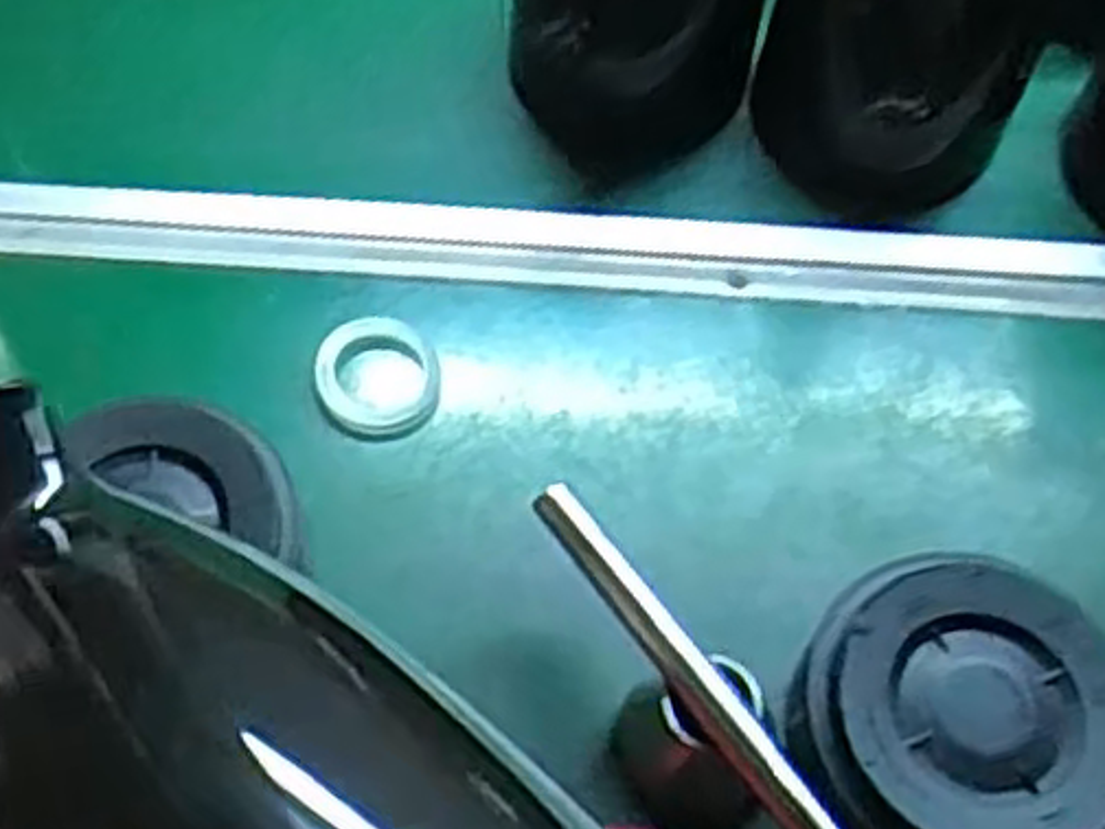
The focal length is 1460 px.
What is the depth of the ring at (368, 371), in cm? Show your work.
Opposite edges: (311, 378), (439, 378)
True size: about 5.9 cm
Size in the image = 439 - 311 = 128 px
Depth = focal length * true size / size in the image = 1460 * 5.9 / 128 = 67.3 cm
